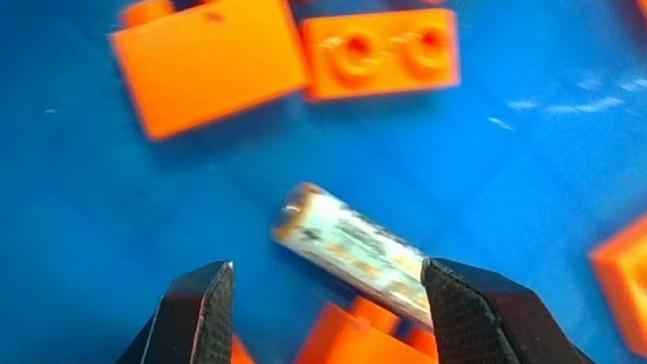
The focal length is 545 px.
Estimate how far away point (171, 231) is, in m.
0.111
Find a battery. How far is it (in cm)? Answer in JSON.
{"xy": [354, 256], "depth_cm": 11.3}
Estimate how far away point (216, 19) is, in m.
0.097
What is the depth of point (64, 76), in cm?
10.1
